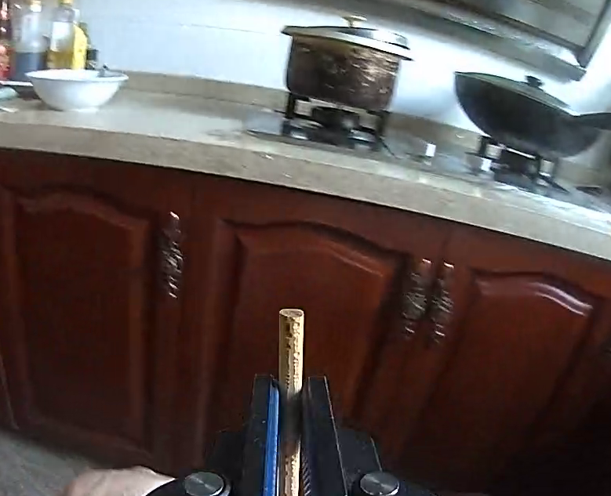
[request] So how far away from us is the stone counter at pixel (167, 135) in this picture?
A) 143.6cm
B) 302.9cm
C) 68.1cm
[reply] C
[request] Of the surface at (22, 444) and the surface at (247, 150), which lies nearer to the camera?
A) the surface at (22, 444)
B) the surface at (247, 150)
[reply] B
[request] Estimate the true distance between the stone counter at pixel (167, 135) and the surface at (88, 324).
A) 11.1cm
B) 20.6cm
C) 71.2cm
D) 38.3cm
[reply] D
[request] Compared with the surface at (365, 453), is the surface at (277, 287) farther from the camera?
A) No
B) Yes
[reply] B
[request] What's the depth to the surface at (362, 215)?
A) 42.4cm
B) 72.0cm
C) 24.9cm
[reply] B
[request] Estimate depth: the surface at (146, 397).
A) 145.8cm
B) 86.9cm
[reply] B
[request] Estimate the camera's range to the surface at (88, 324).
A) 41.3cm
B) 81.1cm
[reply] B
